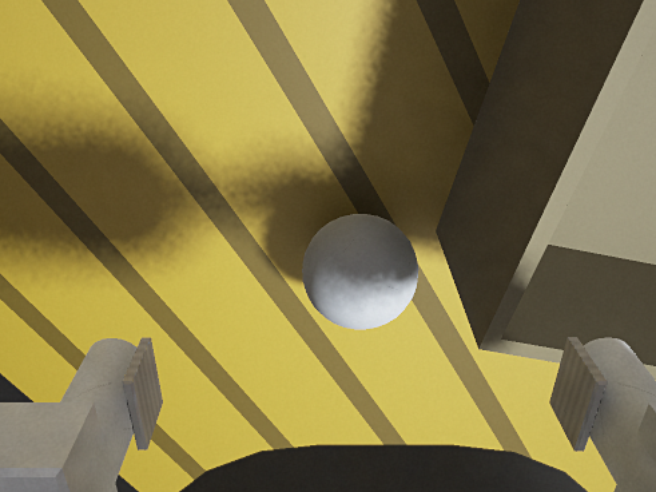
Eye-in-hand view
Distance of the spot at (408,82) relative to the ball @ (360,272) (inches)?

2.7

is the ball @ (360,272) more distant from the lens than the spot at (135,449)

Nope

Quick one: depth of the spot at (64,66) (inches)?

7.4

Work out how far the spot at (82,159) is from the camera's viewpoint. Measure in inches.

8.1

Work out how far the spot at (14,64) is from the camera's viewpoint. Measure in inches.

7.4

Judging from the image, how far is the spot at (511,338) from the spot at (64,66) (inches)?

6.7

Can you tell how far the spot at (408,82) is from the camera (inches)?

7.6

